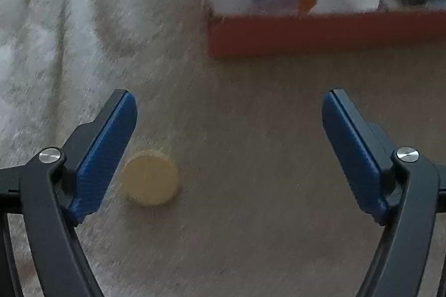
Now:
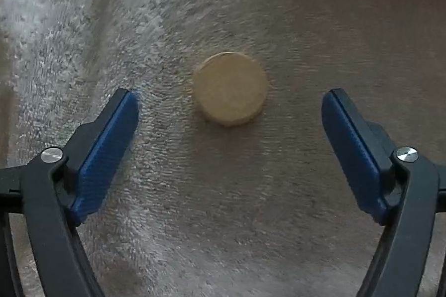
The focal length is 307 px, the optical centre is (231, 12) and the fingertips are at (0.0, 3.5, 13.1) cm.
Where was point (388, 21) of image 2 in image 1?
[297, 113]
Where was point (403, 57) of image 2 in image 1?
[309, 145]
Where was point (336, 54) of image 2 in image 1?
[244, 146]
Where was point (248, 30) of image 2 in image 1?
[167, 129]
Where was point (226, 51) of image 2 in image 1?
[148, 149]
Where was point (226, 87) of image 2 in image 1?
[148, 178]
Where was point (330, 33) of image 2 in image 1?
[238, 129]
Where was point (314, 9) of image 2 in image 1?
[225, 109]
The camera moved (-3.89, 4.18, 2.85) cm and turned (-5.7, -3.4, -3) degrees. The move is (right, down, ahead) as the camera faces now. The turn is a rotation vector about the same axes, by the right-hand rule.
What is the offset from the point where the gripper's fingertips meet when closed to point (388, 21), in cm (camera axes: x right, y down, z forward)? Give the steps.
In image 1: (297, 113)
Lens distortion: too large to triangulate
Estimated depth ≈ 15.3 cm
Right of the camera ≈ 8.6 cm
Down from the camera ≈ 0.5 cm
Offset = (right, down, depth) − fingertips = (8.6, 0.5, 15.3) − (0.0, 3.5, 13.1) = (8.6, -3.0, 2.2) cm
If I closed now, would that point be between the fingertips? no
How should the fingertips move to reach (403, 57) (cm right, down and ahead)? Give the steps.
In image 1: (309, 145)
Lens distortion: too large to triangulate
Estimated depth ≈ 14.3 cm
Right of the camera ≈ 9.2 cm
Down from the camera ≈ 2.4 cm
Offset = (right, down, depth) − fingertips = (9.2, 2.4, 14.3) − (0.0, 3.5, 13.1) = (9.2, -1.1, 1.2) cm
If I closed now, would that point be between the fingertips? no
